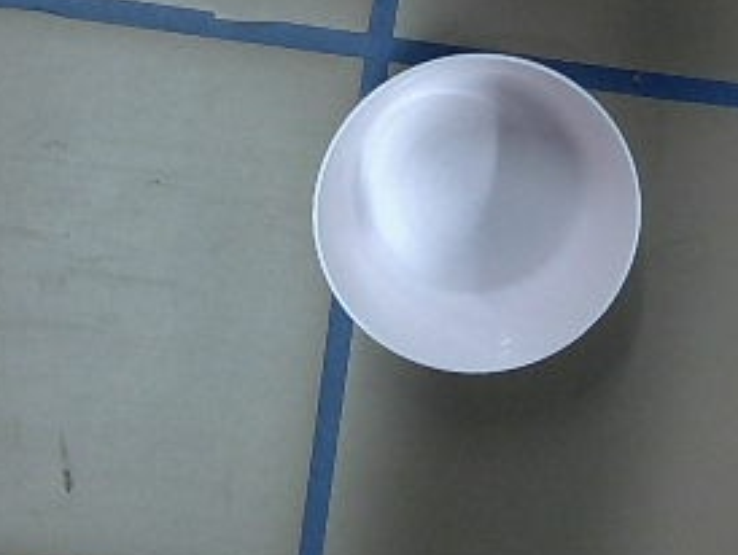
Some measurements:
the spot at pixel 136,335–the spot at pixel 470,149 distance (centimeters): 15.4
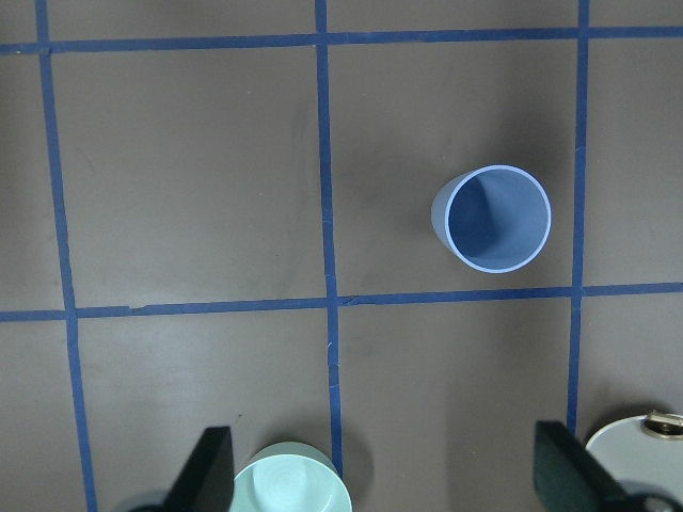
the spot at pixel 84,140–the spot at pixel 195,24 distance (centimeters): 14.3
